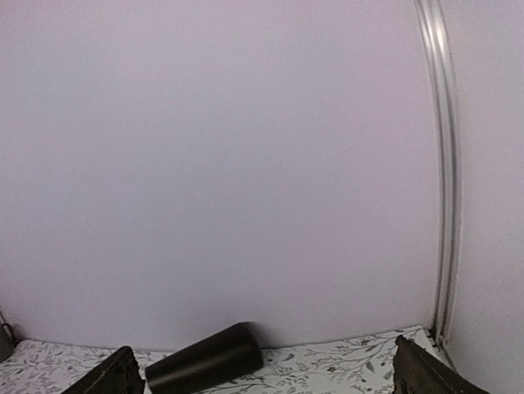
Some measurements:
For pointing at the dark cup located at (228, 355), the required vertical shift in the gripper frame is down.
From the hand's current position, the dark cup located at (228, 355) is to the left.
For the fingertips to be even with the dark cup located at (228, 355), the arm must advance 10.4 in.
